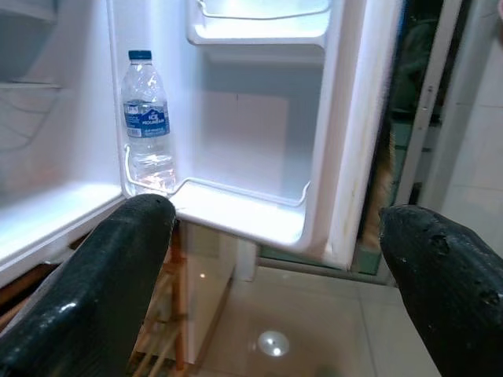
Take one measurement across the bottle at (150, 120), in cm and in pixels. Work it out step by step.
True span ≈ 6.3 cm
Endpoints: (126, 124), (168, 118)
Apparent span = √((168 - 126)² + (124 - 118)²) = 42 px
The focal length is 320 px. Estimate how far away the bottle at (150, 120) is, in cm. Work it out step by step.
Distance from the camera = focal length × true span / apparent span = 320 × 6.3 / 42 = 48.0 cm
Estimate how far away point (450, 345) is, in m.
0.068
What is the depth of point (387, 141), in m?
0.354
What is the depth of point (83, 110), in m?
0.526
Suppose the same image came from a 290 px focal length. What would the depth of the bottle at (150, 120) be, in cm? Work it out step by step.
Distance from the camera = focal length × true span / apparent span = 290 × 6.3 / 42 = 43.5 cm
